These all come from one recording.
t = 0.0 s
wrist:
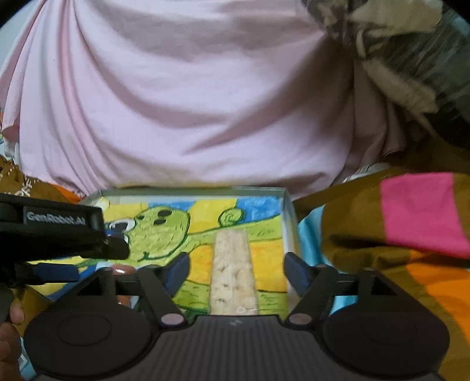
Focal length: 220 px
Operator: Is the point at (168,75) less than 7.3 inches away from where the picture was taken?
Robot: No.
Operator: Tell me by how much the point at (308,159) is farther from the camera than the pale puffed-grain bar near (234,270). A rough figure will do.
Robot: 6 inches.
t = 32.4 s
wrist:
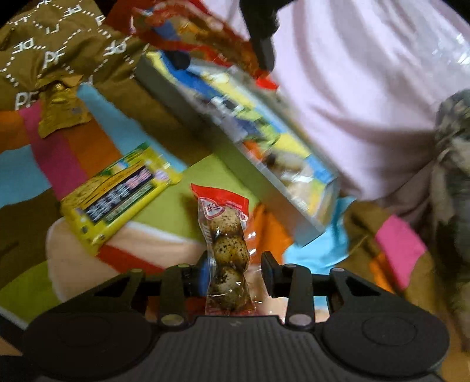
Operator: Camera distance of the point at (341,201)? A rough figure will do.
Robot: 13 inches.
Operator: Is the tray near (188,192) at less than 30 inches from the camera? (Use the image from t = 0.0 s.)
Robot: Yes.
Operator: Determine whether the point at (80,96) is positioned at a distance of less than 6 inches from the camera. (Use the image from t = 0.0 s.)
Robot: No.
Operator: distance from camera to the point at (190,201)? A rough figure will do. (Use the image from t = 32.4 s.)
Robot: 8 inches.
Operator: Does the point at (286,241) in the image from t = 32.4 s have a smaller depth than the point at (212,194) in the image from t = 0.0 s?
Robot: Yes.
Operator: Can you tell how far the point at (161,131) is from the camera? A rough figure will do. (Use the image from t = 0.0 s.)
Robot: 13 inches.
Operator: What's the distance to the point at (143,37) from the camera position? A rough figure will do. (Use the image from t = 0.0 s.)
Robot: 12 inches.
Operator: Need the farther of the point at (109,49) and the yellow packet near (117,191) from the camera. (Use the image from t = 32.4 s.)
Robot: The point at (109,49).
